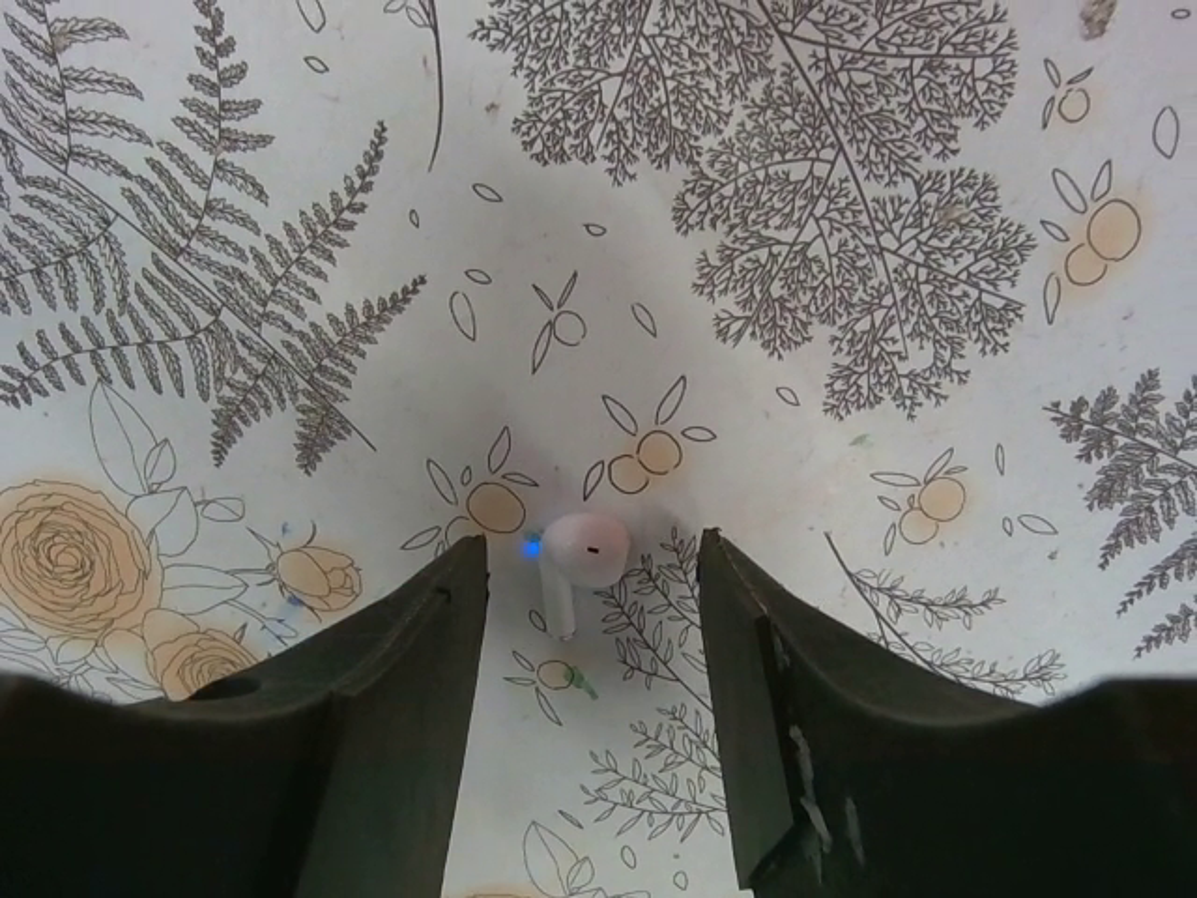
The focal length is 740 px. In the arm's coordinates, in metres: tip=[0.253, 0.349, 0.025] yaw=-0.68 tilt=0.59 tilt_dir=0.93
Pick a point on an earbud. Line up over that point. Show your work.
Earbud: pixel (584, 547)
Going straight down, the gripper lands at: (593, 539)
Offset right in the picture ≈ -0.002 m
Offset up in the picture ≈ -0.001 m
Picture right, in the arm's axes = (cos(yaw), sin(yaw)) = (cos(-0.68), sin(-0.68)) = (0.778, -0.629)
Picture up, in the arm's axes = (-sin(yaw), cos(yaw)) = (0.629, 0.778)
Move = offset right × picture right + offset up × picture up = -0.002 × (0.778, -0.629) + (-0.001) × (0.629, 0.778) = (-0.002, 0.000) m
Goal = tip + move = (0.253, 0.349) + (-0.002, 0.000) = (0.251, 0.349) m
Distance to move = √((-0.002)² + 0.000²) = 0.002 m
Lined up to begin with (within 0.02 m)? 0.002 < 0.02, so yes
